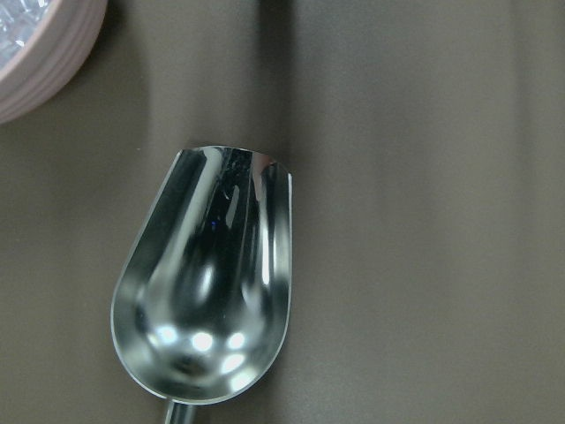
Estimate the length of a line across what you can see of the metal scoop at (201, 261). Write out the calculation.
Real size ≈ 14.4 cm
Opposite edges: (196, 405), (206, 147)
Size in the image = √((206 − 196)² + (405 − 147)²) = 258 px
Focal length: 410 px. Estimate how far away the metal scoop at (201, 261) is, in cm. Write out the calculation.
Distance from the camera = focal length × real size / size in the image = 410 × 14.4 / 258 = 22.9 cm
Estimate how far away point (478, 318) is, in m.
0.261
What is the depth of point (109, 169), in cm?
26.7
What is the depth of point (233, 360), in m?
0.229
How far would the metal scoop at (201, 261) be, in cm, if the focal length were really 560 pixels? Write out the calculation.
Distance from the camera = focal length × real size / size in the image = 560 × 14.4 / 258 = 31.3 cm
